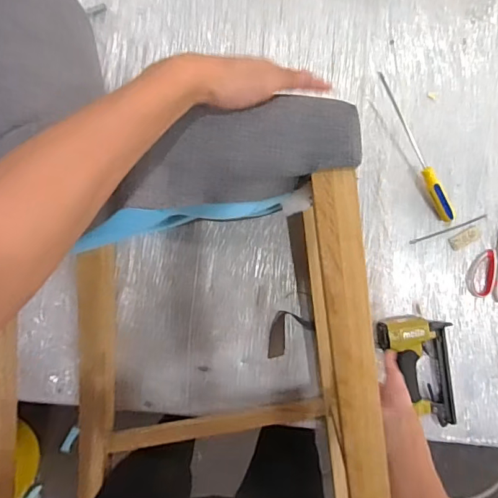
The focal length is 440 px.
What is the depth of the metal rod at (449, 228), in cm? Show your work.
Edge pixels: (411, 245), (487, 217)
Actual size parallel to the image plane ≈ 16.0 cm
Size in the image = √((487 - 411)² + (245 - 217)²) = 81 px
Distance = focal length × actual size / size in the image = 440 × 16.0 / 81 = 86.9 cm
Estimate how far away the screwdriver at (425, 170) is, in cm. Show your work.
Edge pixels: (382, 73), (447, 223)
Actual size parallel to the image plane ≈ 32.0 cm
Size in the image = √((447 - 382)² + (223 - 73)²) = 163 px
Distance = focal length × actual size / size in the image = 440 × 32.0 / 163 = 86.4 cm
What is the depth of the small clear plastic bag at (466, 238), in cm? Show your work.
Edge pixels: (450, 248), (479, 228)
Actual size parallel to the image plane ≈ 7.0 cm
Size in the image = √((479 - 450)² + (248 - 228)²) = 35 px
Distance = focal length × actual size / size in the image = 440 × 7.0 / 35 = 88.0 cm
